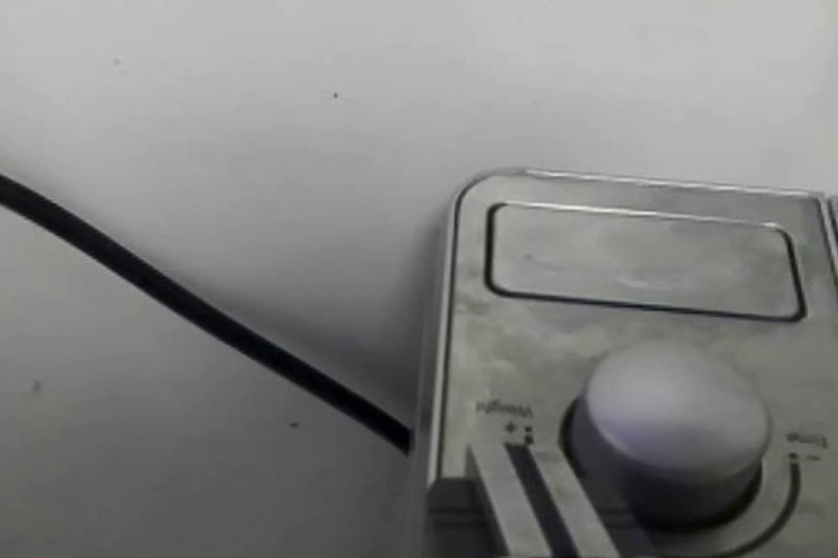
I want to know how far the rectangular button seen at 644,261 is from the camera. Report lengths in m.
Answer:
0.225 m
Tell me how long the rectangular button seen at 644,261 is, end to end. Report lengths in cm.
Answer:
6.1 cm
